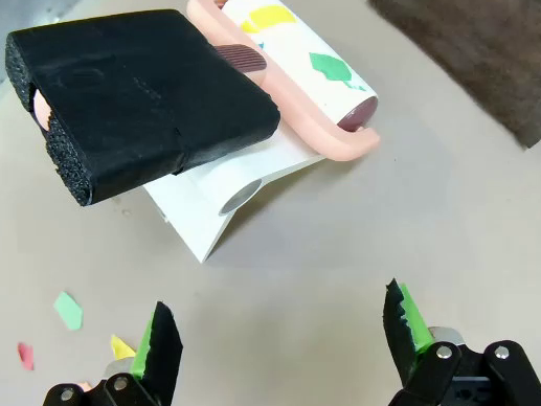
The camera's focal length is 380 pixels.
Figure out the depth difference between the spot at (509, 73) and the closer black foam block located at (142, 98)
=> Approximately 10.4 centimetres.
Where along the depth axis is the pink-handled lint roller located at (309, 67), counting from the camera?
=> Approximately 18.4 centimetres.
Find the distance between the spot at (469, 59) and the camera.
=> Approximately 22.7 centimetres.
What's the camera depth reading for the spot at (43, 268)?
=> Approximately 25.8 centimetres.
Need to know the nearer one: the spot at (138, 164) or the spot at (347, 219).
=> The spot at (138, 164).
the spot at (139, 71) vs the spot at (311, 117), which is further away
=> The spot at (311, 117).
How far apart are the spot at (43, 268) and the black foam block located at (142, 98) in real space, point to point?
=> Approximately 21.5 centimetres.
